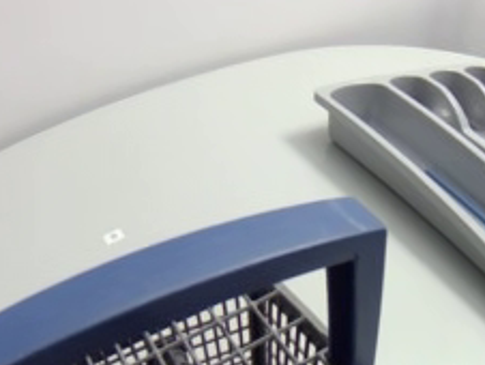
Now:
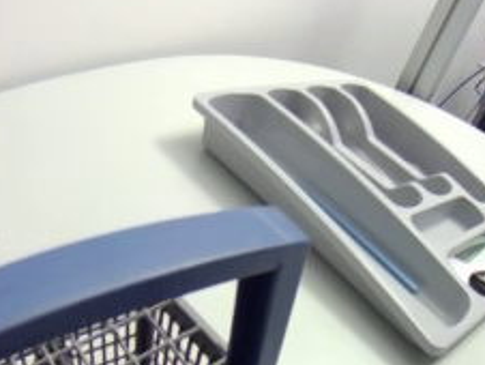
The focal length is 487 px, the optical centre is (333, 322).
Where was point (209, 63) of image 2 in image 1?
[332, 55]
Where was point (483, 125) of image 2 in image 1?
out of view
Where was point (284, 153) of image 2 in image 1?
[412, 141]
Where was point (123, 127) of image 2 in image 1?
[248, 126]
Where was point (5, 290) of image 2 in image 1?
[89, 306]
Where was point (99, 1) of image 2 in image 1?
[208, 5]
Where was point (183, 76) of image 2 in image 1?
[307, 69]
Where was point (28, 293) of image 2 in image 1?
[111, 307]
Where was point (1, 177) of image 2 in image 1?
[128, 181]
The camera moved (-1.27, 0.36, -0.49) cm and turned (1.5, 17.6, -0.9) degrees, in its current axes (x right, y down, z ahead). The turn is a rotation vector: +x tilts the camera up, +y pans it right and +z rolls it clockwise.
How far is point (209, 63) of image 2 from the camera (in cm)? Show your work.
Match in image 1: (332, 55)
Lens distortion: too large to triangulate
Depth ≈ 65.2 cm
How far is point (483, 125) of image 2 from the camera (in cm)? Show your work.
Match in image 1: out of view, so can't triangulate
Depth ≈ 136.6 cm
